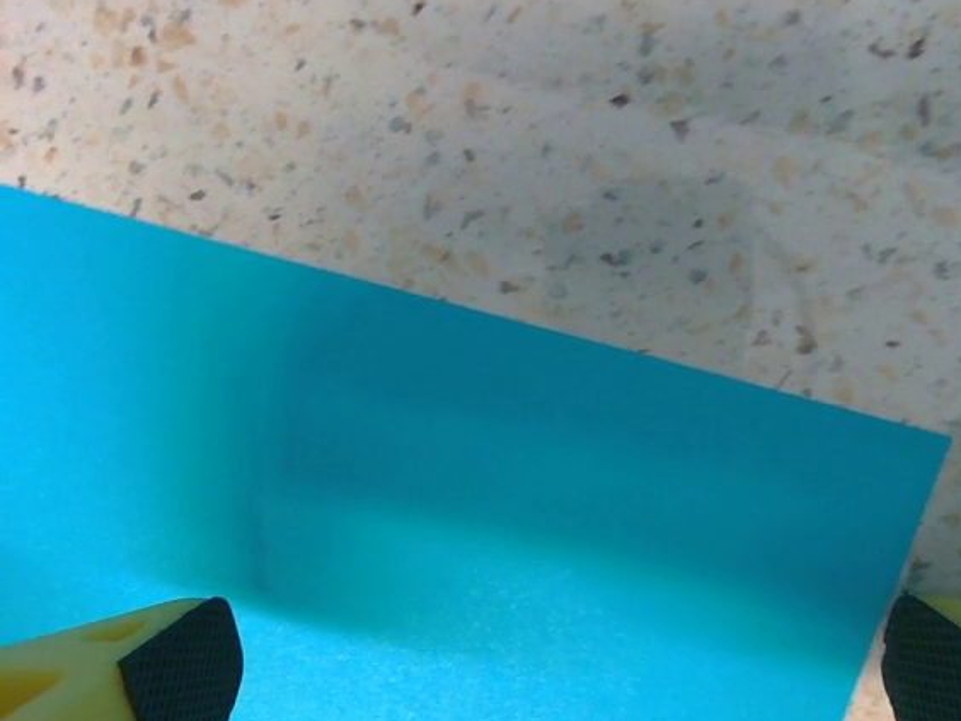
The left/right displacement of the sharply focused blue paper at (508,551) relative to the tool tip is 7 mm to the left.
Seen from the wrist camera, the sharply focused blue paper sits off the gripper axis vertically, at 6 mm up.
Along the gripper's pointing direction, the sharply focused blue paper lies ahead of the fingertips by 9 mm.
